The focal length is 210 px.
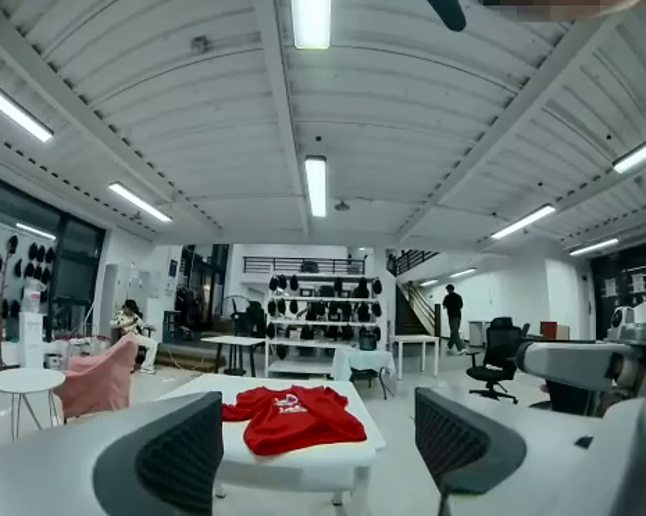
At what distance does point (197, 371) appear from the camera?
10.166 feet

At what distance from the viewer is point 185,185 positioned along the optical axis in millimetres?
2746

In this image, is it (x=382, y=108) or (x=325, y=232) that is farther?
(x=325, y=232)

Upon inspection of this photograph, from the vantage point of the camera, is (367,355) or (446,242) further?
(446,242)

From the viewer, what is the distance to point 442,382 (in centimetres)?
282.4

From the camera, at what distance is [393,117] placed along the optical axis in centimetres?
170.0

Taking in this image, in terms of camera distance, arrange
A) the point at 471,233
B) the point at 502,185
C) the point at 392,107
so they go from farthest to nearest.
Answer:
the point at 471,233
the point at 502,185
the point at 392,107

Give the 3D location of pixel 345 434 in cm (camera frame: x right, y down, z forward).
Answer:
(6.0, 48.5, 45.3)

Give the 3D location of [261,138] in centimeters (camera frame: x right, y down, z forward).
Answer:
(-62.4, -125.2, 202.7)

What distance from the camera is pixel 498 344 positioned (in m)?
2.155

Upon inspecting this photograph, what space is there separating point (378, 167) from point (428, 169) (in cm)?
61.2

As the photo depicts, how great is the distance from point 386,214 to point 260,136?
2383 mm

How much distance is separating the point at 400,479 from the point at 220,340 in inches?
100.33

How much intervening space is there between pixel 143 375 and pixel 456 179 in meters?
5.165

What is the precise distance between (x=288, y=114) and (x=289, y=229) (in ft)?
9.686

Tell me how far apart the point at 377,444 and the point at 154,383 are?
3346 millimetres

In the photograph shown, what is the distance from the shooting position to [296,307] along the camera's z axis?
3483 millimetres

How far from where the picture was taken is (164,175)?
2.448m

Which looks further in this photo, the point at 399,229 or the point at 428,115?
the point at 399,229

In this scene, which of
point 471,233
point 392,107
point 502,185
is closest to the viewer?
point 392,107

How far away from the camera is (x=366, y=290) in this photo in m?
3.674

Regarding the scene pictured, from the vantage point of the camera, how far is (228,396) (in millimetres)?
720

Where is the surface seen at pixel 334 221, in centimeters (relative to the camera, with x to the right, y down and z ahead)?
(20.8, -70.5, 400.0)
